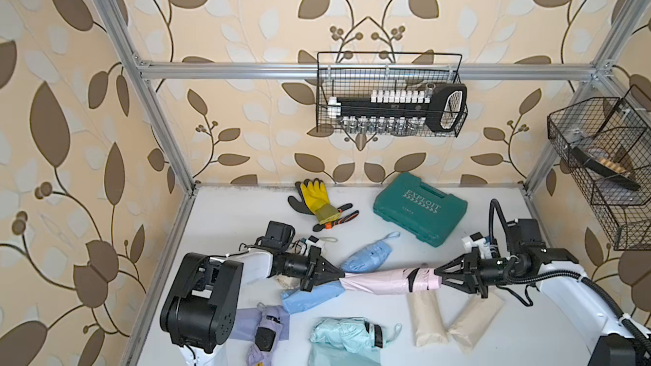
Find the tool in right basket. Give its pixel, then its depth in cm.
(604, 167), 75.2 cm
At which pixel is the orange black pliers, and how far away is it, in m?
(318, 227), 1.106 m
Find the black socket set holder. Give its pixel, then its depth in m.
(439, 107), 0.853 m
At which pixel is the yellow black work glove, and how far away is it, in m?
(312, 198), 1.159 m
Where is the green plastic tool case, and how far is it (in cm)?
(404, 201), 112.5 cm
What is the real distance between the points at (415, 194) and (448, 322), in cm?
40.8
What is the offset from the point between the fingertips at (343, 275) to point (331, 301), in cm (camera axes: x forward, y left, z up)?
5.9, 3.2, -7.8
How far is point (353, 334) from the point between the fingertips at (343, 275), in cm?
14.4
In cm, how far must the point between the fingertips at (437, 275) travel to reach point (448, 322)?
17.8
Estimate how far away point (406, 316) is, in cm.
93.1
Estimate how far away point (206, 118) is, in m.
1.068
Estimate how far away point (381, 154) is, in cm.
115.8
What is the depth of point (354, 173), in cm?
123.2
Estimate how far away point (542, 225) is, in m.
1.182
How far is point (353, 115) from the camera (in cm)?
87.0
